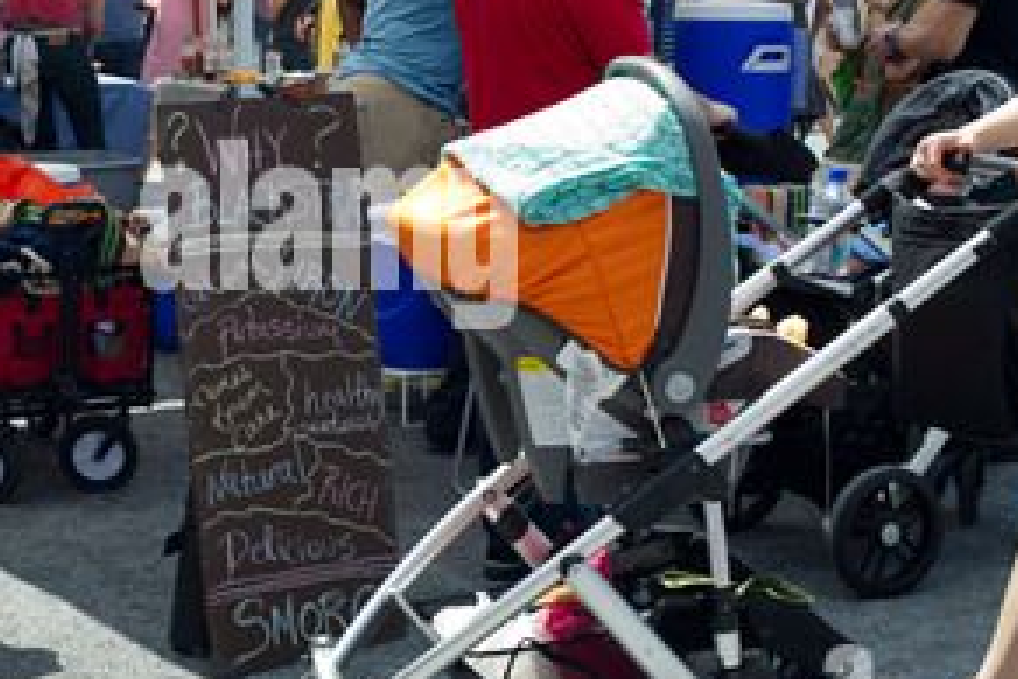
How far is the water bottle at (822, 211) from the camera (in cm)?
586.3
